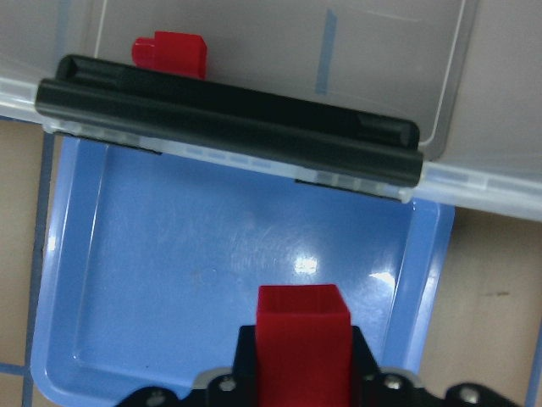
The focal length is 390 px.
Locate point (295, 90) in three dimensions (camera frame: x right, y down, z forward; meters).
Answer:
(0.018, -0.098, 0.340)

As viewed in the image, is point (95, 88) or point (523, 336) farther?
point (523, 336)

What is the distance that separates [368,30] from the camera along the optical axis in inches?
13.23

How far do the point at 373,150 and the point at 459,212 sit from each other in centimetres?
21.5

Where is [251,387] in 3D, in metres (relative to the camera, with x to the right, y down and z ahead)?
(-0.007, 0.056, 0.118)

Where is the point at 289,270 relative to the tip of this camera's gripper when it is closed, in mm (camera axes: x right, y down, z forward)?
(1, 3, 195)

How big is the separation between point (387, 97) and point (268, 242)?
0.164 metres

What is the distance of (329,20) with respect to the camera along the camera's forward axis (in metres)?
0.335

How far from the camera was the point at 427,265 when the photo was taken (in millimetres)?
337

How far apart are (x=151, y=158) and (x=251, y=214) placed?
0.332ft

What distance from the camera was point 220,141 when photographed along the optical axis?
17.9cm

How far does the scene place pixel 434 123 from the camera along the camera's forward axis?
0.342m

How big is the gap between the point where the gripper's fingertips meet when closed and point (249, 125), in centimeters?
9.8

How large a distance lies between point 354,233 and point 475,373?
17.4 cm

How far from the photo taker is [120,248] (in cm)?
35.3

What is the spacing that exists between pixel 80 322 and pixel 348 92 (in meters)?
0.317

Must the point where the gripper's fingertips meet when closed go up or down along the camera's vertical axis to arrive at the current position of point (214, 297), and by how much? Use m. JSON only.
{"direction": "down", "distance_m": 0.027}

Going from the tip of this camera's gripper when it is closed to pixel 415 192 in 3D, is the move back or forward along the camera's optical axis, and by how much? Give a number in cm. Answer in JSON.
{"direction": "forward", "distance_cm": 3.9}

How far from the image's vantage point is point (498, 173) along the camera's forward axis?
0.184 meters

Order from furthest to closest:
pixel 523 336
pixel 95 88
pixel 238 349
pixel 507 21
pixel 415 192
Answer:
pixel 523 336
pixel 507 21
pixel 415 192
pixel 95 88
pixel 238 349

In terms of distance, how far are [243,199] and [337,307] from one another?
0.719 feet

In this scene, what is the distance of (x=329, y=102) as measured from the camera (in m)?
0.341

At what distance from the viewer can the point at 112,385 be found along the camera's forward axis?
355 mm

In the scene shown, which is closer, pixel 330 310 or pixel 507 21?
pixel 330 310

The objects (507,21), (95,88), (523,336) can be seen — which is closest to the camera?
(95,88)

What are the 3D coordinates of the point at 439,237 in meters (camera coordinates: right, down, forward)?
(0.139, 0.029, 0.331)

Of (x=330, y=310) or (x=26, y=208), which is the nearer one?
(x=330, y=310)
